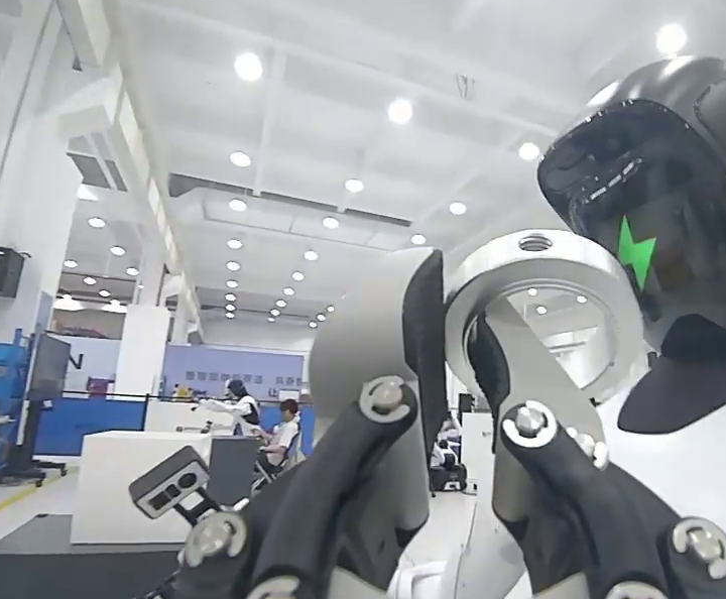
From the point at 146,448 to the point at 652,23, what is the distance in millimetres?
5373

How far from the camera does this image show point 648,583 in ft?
0.194

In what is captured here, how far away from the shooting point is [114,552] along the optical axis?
112.2 centimetres

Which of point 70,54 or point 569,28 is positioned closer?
point 569,28

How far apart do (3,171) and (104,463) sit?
6096 mm

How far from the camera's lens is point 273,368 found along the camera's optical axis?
8.101 m

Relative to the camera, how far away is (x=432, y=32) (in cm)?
485.5

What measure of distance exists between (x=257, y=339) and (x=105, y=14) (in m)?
4.837

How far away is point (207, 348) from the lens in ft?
26.419

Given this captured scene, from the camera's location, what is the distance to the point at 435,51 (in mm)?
5001

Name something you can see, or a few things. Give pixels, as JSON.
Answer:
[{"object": "large silver metal ring", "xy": [549, 264]}]

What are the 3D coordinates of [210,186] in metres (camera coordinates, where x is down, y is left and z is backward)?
(-1.809, 2.403, -8.213)

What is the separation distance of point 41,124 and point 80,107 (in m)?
0.594

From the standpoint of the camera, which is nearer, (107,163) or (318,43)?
(318,43)

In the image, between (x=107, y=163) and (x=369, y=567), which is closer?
(x=369, y=567)

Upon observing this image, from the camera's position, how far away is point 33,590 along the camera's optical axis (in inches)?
42.22

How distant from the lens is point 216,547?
2.94 inches

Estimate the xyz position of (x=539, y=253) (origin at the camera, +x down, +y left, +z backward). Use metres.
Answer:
(-0.011, -0.043, -0.113)
